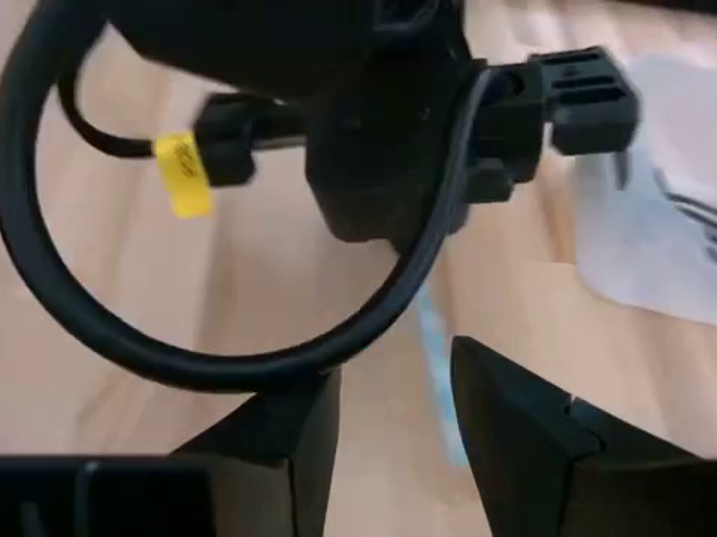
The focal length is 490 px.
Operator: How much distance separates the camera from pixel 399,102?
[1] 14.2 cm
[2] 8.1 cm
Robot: [1] 14.2 cm
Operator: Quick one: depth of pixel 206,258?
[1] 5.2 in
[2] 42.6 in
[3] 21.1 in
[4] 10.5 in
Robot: [4] 10.5 in
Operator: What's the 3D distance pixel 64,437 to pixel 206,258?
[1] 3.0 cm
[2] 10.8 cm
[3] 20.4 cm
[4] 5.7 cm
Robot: [2] 10.8 cm
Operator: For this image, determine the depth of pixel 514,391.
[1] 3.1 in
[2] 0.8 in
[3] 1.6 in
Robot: [1] 3.1 in
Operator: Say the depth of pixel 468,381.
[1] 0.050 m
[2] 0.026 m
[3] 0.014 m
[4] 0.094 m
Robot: [4] 0.094 m
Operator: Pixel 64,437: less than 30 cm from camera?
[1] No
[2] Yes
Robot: [2] Yes
